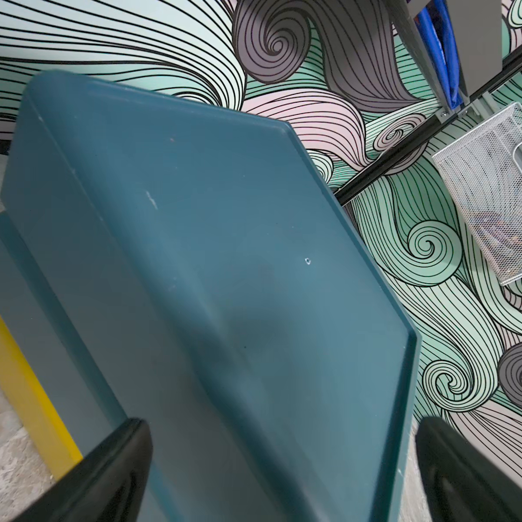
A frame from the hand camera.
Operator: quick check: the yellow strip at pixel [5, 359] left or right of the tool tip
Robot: Left.
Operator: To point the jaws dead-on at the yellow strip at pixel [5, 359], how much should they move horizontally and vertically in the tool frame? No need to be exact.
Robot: 7 inches left, then 2 inches down.
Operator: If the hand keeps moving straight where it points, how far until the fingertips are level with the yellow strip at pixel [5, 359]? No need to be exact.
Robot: 3 inches.
